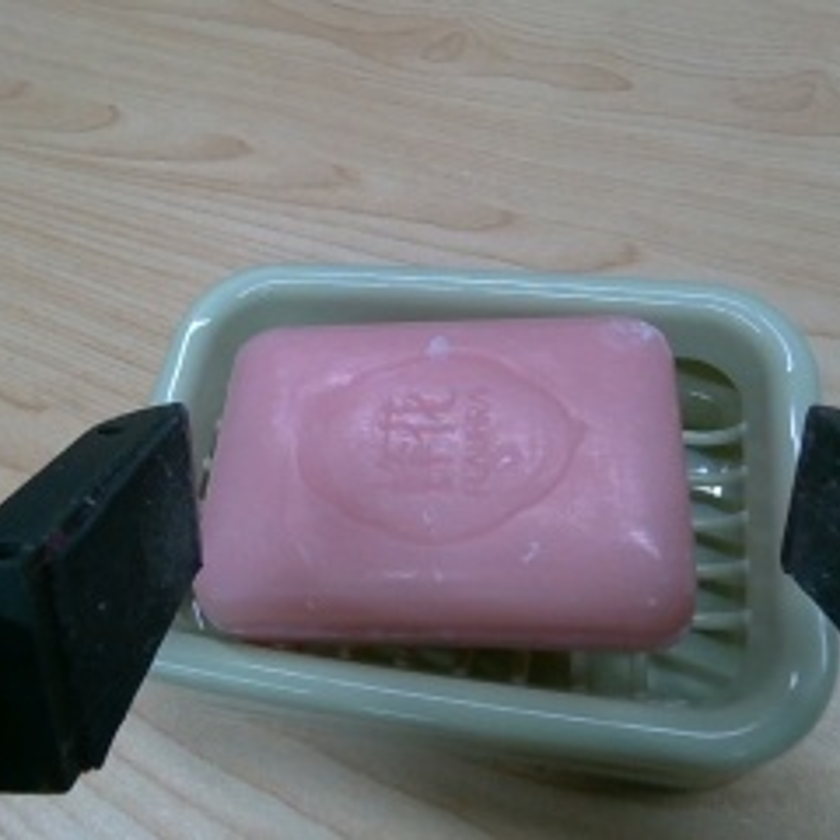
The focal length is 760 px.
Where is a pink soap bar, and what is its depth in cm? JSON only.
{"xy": [449, 498], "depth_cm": 11.6}
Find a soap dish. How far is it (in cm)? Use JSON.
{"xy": [673, 715], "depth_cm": 11.0}
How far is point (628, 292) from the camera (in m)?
0.144
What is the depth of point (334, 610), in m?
0.114
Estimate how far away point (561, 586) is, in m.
0.109
